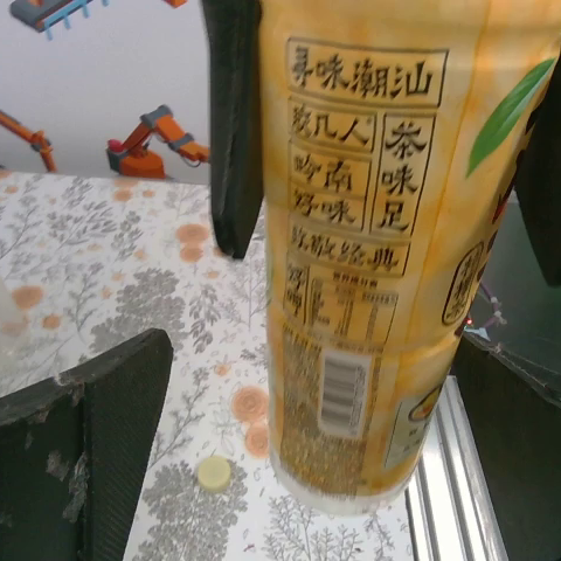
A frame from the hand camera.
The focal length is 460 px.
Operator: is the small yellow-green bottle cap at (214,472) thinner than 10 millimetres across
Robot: no
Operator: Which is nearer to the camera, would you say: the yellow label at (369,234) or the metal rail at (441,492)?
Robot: the yellow label
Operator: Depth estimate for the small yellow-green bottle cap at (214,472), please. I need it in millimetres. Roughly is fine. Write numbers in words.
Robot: four hundred nine millimetres
